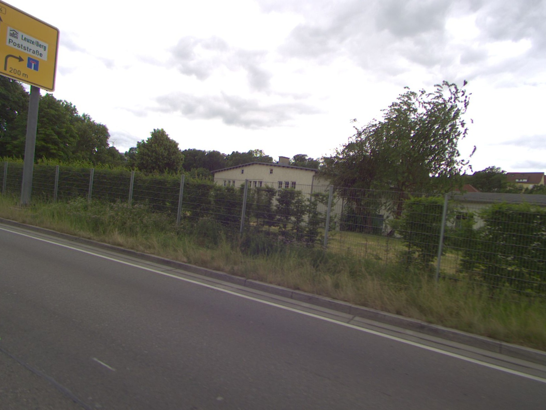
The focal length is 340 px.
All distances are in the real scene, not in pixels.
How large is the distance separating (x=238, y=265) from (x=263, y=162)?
34.3 metres

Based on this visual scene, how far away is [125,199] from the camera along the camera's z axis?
13.9 meters

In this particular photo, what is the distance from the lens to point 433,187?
2552 centimetres

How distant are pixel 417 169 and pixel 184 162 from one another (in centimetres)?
3196

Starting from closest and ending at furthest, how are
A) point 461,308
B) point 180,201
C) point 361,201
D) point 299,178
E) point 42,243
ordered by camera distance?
point 461,308 → point 42,243 → point 180,201 → point 361,201 → point 299,178

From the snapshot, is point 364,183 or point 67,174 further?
point 364,183

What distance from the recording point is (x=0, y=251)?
22.4 feet

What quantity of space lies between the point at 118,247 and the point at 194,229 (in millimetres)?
2413

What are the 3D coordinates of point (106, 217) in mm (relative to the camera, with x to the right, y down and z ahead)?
(-5314, 376, 10564)

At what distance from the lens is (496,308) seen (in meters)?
5.73

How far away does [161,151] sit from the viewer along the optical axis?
142ft

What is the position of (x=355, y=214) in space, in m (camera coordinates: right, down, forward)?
(7.01, 0.77, 28.82)

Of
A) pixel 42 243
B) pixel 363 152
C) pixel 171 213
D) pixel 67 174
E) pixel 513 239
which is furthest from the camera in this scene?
pixel 363 152

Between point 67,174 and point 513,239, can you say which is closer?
point 513,239

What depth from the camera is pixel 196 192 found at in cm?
1187

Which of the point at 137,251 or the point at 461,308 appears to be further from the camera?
the point at 137,251

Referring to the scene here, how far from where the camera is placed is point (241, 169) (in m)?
45.4

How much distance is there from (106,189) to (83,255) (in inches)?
314

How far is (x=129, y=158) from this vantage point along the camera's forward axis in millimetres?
43483

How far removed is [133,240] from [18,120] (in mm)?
37195

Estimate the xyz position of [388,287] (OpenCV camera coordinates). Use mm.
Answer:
(2109, 1449, 6189)

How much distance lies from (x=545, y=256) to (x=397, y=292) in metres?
3.57

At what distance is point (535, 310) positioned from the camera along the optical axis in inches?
223
